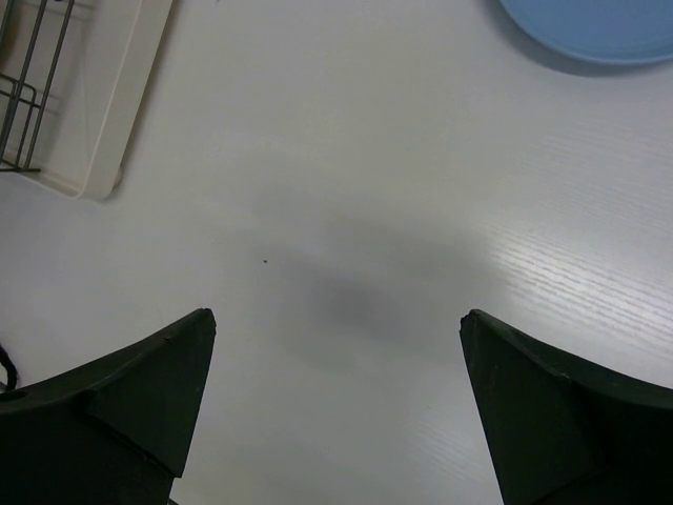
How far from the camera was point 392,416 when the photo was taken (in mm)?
329

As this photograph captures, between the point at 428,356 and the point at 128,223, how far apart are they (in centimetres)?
31.3

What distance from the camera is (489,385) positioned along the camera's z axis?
12.1cm

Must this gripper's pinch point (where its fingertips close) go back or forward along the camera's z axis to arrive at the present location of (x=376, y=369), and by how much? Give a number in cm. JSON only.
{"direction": "forward", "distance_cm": 18.5}

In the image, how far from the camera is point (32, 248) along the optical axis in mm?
447

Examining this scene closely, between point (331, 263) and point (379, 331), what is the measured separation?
2.68 inches

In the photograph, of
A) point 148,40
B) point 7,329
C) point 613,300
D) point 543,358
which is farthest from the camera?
point 7,329

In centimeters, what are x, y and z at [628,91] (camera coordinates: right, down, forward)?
(19.8, -11.6, 28.6)

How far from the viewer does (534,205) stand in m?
0.302

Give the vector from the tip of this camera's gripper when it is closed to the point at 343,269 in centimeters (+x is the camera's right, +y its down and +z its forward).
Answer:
(0.2, -1.1, 19.5)

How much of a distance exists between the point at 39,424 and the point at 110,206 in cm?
40.8

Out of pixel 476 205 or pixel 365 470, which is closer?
pixel 476 205

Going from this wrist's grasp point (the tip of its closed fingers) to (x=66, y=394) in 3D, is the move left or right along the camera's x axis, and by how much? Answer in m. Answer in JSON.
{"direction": "left", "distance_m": 0.048}

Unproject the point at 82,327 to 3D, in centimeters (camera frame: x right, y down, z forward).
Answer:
(-27.1, 7.3, 42.5)

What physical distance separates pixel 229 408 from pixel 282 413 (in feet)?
0.172

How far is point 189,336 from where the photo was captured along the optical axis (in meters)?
0.124

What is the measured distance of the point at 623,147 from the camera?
0.938 ft

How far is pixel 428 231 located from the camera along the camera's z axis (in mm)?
324

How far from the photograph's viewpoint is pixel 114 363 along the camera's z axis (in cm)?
9.4

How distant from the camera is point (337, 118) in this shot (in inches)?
13.65

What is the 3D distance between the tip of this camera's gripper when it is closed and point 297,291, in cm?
21.0

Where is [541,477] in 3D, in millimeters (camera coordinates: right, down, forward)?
(44, 49, 91)

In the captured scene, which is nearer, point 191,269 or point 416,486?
point 416,486

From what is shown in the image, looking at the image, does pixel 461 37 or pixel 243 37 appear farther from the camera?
pixel 243 37

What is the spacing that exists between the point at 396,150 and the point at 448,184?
5.0cm

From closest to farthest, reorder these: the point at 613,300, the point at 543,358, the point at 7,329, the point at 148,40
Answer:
1. the point at 543,358
2. the point at 613,300
3. the point at 148,40
4. the point at 7,329

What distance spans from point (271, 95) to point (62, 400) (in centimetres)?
34.0
